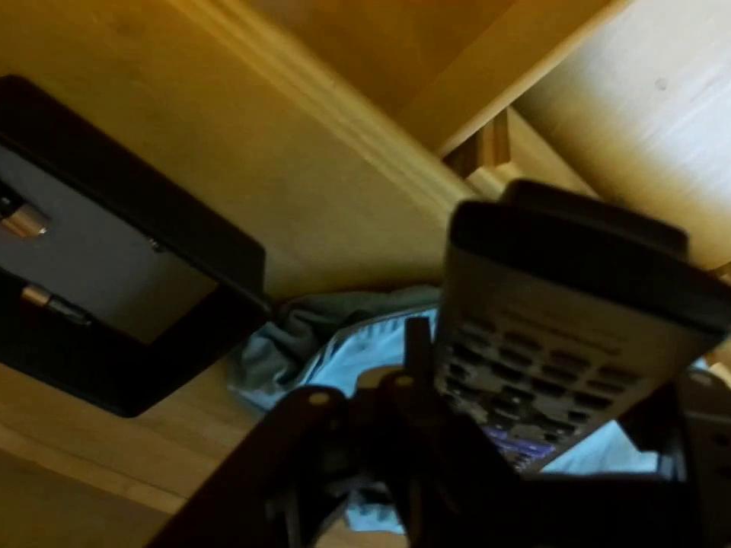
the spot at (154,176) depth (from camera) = 11.8 in
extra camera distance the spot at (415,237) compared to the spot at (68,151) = 2.1 in
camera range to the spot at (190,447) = 20.0 in
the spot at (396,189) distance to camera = 11.7 in
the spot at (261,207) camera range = 12.3 in
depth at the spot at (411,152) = 11.5 in
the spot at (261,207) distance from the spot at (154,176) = 2.2 in
